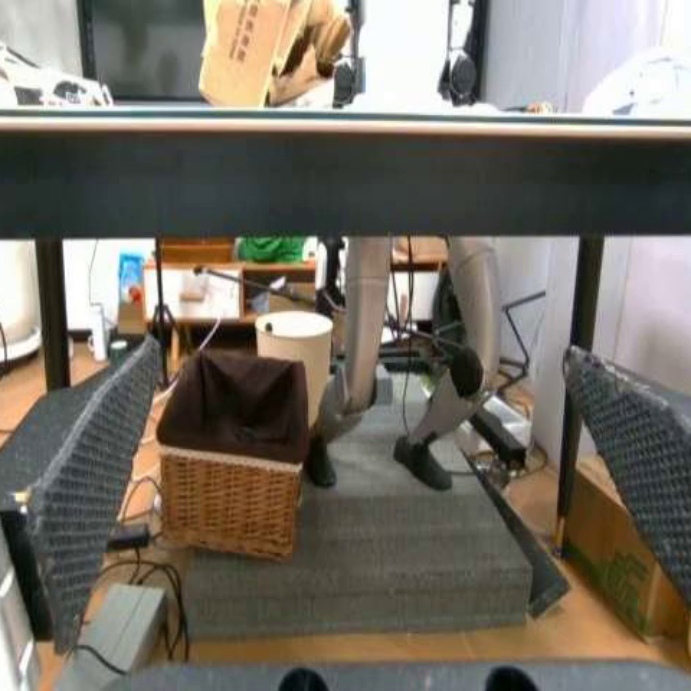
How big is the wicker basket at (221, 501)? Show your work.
Physical size: about 28.5 cm
Edges: (164, 494), (295, 512)
Size in the image = sqrt((295 - 164)^2 + (512 - 494)^2) = 132 px
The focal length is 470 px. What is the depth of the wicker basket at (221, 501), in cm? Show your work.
Depth = focal length * physical size / size in the image = 470 * 28.5 / 132 = 101.5 cm
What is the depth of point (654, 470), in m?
0.099
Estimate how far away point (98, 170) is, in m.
0.227
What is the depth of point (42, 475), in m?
0.071
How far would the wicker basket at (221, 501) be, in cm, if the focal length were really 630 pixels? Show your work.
Depth = focal length * physical size / size in the image = 630 * 28.5 / 132 = 136.0 cm
